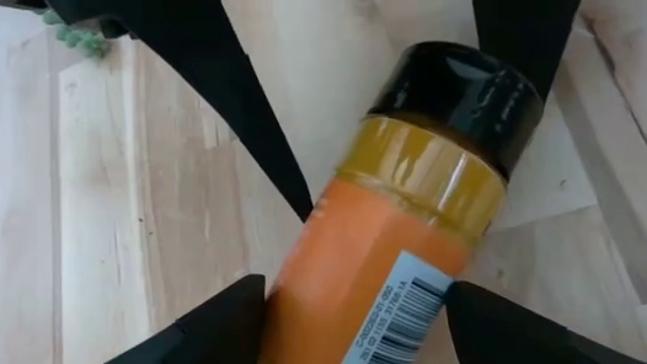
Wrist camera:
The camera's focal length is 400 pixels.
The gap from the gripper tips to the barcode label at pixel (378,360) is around 2.4cm.
